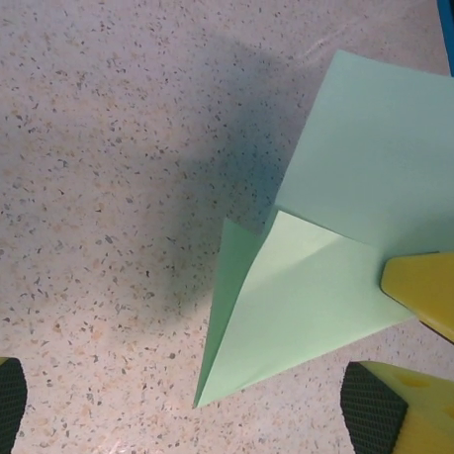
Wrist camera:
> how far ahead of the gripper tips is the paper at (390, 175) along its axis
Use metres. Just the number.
0.110
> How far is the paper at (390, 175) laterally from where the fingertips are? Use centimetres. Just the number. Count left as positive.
-9.8
